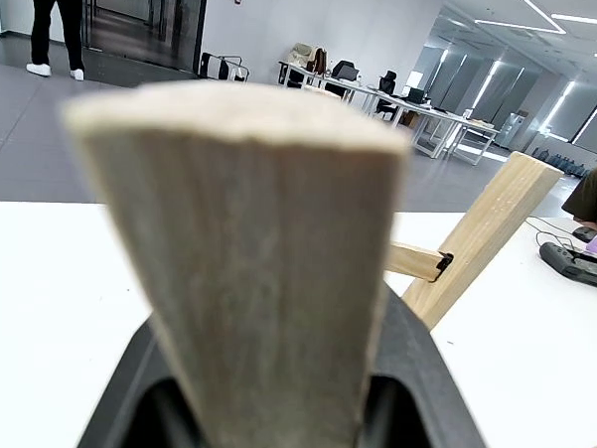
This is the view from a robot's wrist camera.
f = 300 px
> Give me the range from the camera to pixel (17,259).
29.3 cm
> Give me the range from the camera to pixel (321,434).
5.9 cm
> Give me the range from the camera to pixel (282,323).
5.3 cm
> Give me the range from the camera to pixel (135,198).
4.4 cm
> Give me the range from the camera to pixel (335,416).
5.7 cm
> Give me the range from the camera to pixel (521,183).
18.6 cm
